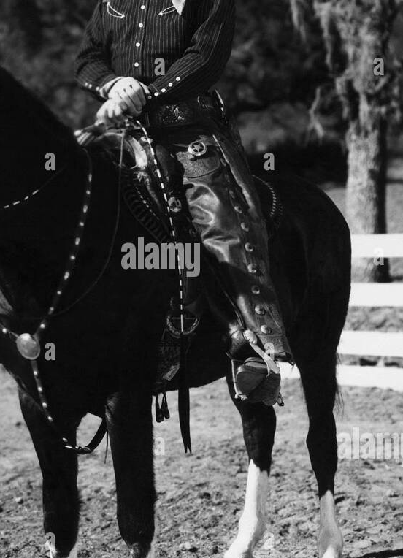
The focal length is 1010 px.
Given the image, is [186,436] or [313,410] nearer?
[186,436]

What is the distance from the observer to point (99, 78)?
4.14 meters

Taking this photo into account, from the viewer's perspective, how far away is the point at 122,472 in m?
3.78

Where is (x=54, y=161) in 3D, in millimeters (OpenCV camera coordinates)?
(-550, -441, 3760)

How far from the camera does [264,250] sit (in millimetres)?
4137

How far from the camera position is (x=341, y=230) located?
5319mm

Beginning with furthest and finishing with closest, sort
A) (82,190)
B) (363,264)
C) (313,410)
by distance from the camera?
1. (363,264)
2. (313,410)
3. (82,190)

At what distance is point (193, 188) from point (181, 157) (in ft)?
0.46

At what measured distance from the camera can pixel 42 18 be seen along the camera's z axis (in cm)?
1801

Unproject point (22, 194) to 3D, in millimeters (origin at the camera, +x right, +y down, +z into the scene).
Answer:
(-648, -306, 3651)

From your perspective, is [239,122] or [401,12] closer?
[401,12]

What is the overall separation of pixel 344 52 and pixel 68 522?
10350 millimetres

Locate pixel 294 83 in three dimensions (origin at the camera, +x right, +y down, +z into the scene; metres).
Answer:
(1.58, -3.32, 17.31)

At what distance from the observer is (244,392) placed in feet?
13.3

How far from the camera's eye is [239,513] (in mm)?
5908

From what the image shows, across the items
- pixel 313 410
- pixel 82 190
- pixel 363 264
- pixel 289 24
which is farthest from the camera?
pixel 289 24

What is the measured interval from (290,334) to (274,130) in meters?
15.1

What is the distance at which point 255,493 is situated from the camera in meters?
5.09

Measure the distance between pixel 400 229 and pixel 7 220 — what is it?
12660 millimetres

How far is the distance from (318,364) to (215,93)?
156cm

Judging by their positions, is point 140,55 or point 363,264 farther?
point 363,264

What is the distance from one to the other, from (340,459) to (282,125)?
528 inches

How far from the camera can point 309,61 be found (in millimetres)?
16803
